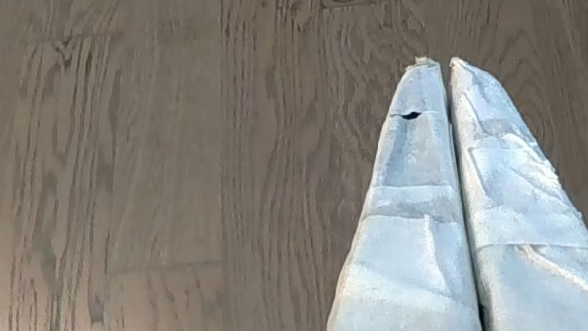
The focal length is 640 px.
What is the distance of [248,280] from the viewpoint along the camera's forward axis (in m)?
0.712

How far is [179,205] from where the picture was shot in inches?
29.77

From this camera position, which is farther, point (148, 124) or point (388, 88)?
point (148, 124)

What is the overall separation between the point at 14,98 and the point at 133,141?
0.566 ft

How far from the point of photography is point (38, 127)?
824 millimetres

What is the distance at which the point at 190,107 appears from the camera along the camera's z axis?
2.620ft

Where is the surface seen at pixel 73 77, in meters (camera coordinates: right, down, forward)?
(-0.271, -0.111, 0.842)

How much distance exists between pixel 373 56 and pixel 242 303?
324mm

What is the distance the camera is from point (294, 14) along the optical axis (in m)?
0.820

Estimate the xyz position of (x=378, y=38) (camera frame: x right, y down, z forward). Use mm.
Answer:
(106, -159, 787)

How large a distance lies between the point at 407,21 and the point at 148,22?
0.334m

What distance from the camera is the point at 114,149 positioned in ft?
2.609

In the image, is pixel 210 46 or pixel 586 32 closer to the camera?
pixel 586 32

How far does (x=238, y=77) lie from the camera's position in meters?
0.802

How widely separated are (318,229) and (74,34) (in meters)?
0.418

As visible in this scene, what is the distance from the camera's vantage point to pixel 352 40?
79.3cm

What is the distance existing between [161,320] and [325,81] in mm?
322

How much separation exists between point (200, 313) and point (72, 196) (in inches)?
8.27

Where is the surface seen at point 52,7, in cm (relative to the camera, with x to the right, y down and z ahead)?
(-31.5, -21.0, 88.7)

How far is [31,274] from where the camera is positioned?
759 millimetres

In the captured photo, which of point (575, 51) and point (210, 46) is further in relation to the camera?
point (210, 46)
